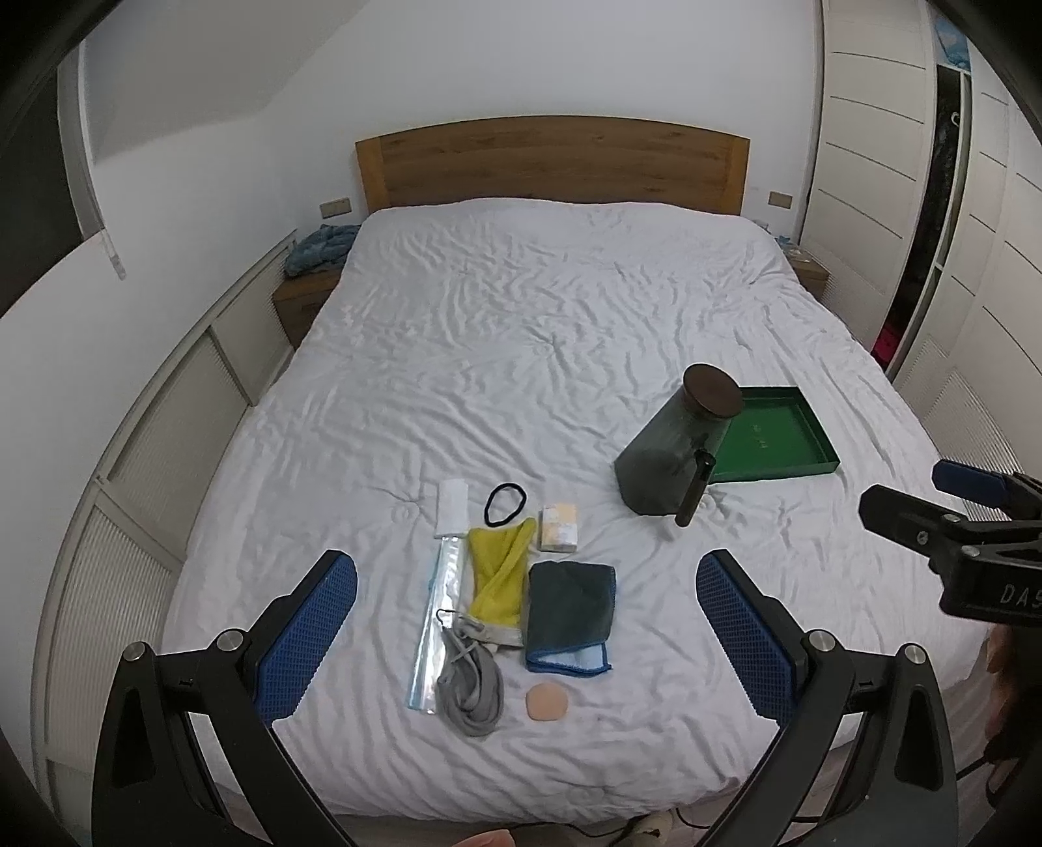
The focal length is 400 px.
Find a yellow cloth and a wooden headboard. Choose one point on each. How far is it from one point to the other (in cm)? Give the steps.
Yellow cloth: pixel (497, 554), depth ≈ 51.8 cm
Wooden headboard: pixel (548, 157), depth ≈ 139.4 cm
Offset across the image ≈ 135.7 cm
Depth offset = 139.4 - 51.8 = 87.6 cm
Straight-line distance = √(offset across the image² + depth offset²) = √(135.7² + 87.6²) = 161.5 cm
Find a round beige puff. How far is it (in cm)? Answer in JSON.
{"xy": [544, 701], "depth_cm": 40.2}
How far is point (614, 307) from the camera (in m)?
0.959
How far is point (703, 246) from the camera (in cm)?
117.1
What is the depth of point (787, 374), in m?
0.767
